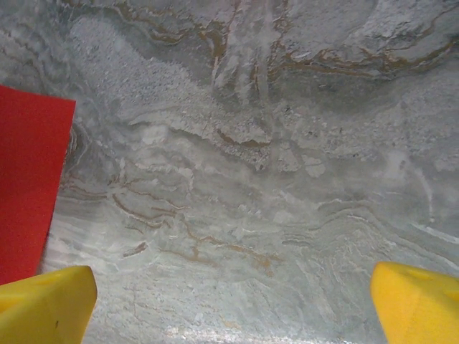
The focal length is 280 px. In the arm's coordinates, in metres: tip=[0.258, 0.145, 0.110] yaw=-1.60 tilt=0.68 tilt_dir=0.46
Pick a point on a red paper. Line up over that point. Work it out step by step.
Red paper: at (36, 122)
Going straight down, the gripper lands at: (285, 246)
Gap right in the picture ≈ -0.233 m
Gap up in the picture ≈ 0.113 m
Picture right, in the arm's axes = (cos(yaw), sin(yaw)) = (cos(-1.60), sin(-1.60)) = (-0.029, -1.000)
Picture up, in the arm's axes = (-sin(yaw), cos(yaw)) = (1.000, -0.029)
Move = gap right × picture right + gap up × picture up = -0.233 × (-0.029, -1.000) + 0.113 × (1.000, -0.029) = (0.120, 0.230) m
Target = tip + move = (0.258, 0.145) + (0.120, 0.230) = (0.378, 0.375) m
Distance to move = √(0.120² + 0.230²) = 0.259 m
Already lined up (within 0.02 m)? 0.259 ≥ 0.02, so no
